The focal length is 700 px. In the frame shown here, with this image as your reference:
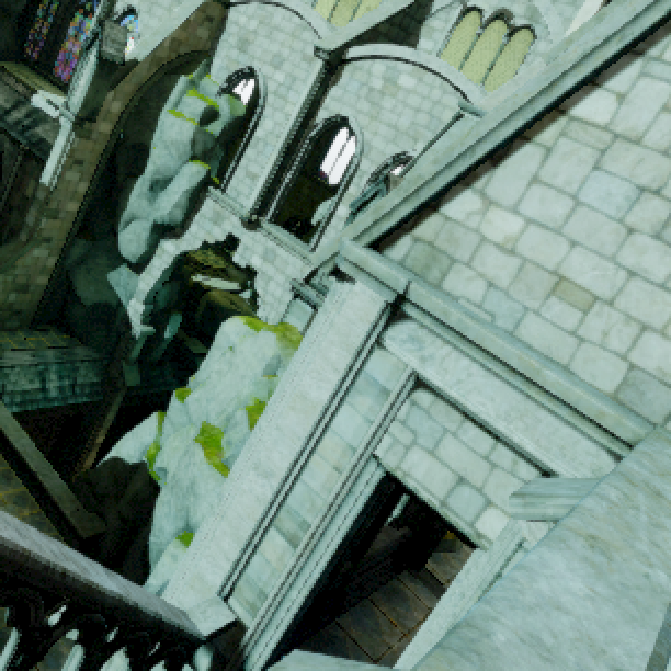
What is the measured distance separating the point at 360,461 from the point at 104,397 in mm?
23200

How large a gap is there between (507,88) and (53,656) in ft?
63.2

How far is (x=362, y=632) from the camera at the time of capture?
41.7 feet

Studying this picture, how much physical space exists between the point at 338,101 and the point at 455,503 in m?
18.5

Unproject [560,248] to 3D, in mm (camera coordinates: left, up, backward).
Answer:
(-1954, 835, -6762)

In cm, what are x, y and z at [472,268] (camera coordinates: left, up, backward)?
(-126, 70, -714)

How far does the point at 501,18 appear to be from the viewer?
78.9 feet

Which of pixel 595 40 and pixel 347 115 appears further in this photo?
pixel 347 115

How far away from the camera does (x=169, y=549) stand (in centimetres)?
1631

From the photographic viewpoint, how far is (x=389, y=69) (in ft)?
73.1

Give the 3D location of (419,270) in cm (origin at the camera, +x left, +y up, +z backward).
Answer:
(-80, 70, -738)

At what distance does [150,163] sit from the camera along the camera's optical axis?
25.2m

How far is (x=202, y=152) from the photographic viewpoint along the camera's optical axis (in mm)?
25286

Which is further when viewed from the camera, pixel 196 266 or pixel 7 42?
pixel 196 266

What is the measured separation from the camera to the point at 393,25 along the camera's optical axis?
24237 mm

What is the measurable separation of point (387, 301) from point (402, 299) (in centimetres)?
15

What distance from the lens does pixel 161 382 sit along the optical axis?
31756mm

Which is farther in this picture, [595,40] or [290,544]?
[290,544]

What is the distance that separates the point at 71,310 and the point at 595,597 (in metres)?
27.0

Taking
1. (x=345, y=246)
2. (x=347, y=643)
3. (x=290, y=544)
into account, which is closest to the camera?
(x=345, y=246)

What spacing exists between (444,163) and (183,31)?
20.7 m

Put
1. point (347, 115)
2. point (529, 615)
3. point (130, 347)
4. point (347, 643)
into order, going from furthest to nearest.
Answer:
point (130, 347)
point (347, 115)
point (347, 643)
point (529, 615)

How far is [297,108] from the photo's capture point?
23.2m
